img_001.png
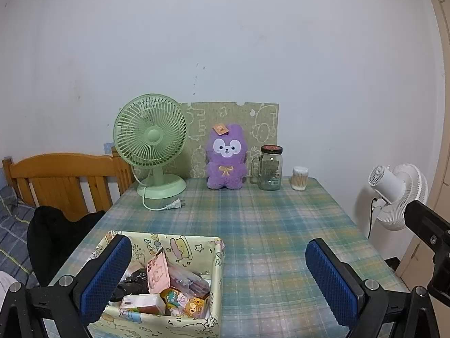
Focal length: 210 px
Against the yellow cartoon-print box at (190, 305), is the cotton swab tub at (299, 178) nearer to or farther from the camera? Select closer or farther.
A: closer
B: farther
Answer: B
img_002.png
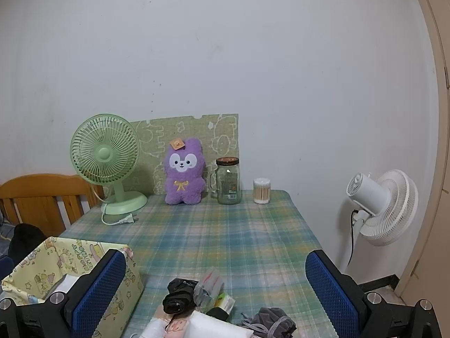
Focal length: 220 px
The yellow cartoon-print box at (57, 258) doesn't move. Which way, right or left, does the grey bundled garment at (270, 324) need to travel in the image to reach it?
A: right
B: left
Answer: B
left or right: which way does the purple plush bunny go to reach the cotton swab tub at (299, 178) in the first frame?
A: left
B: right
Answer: B
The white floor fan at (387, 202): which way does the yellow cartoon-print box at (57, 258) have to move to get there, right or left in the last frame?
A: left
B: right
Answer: B
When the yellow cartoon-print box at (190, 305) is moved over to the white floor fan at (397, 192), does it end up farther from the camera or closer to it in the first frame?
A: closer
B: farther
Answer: B
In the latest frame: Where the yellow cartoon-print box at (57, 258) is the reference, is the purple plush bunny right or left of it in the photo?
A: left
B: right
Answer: B
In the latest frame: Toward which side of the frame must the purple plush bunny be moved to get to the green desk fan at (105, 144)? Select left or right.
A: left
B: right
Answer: A
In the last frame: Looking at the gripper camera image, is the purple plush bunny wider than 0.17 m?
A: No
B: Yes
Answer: A
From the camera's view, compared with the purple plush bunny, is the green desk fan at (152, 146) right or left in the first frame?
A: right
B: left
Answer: B
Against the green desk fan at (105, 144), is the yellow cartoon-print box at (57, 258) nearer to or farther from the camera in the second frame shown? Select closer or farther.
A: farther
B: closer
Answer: B
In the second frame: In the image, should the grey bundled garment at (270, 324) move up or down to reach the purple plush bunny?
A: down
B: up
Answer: B
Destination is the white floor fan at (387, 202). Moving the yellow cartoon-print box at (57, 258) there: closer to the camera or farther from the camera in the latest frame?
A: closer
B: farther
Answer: B
